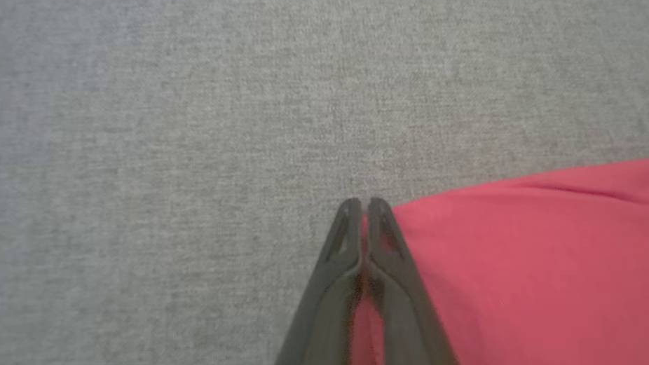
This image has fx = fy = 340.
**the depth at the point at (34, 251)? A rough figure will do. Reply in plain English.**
The range from the camera to the point at (34, 251) is 4in.

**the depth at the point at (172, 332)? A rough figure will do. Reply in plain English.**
The point at (172, 332) sits 4in from the camera.

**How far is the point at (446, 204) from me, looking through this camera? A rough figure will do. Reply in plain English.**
Seen from the camera, the point at (446, 204) lies at a depth of 4in.

